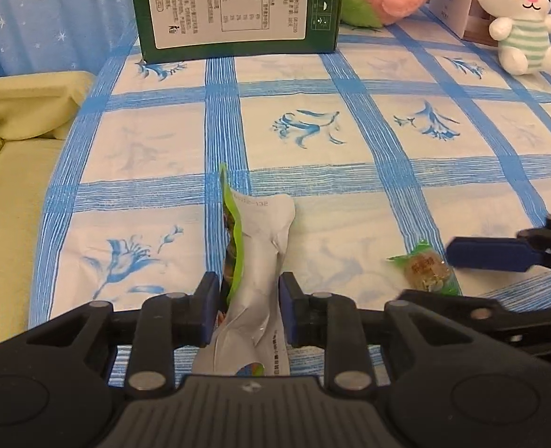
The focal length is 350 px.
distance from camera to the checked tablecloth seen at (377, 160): 24.1 centimeters
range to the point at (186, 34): 29.5 centimeters
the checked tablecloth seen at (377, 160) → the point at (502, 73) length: 27.9 centimeters
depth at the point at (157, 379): 6.2 centimeters
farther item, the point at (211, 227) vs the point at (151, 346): the point at (211, 227)
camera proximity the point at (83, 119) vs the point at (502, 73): the point at (83, 119)
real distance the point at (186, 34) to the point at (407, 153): 22.9 centimeters
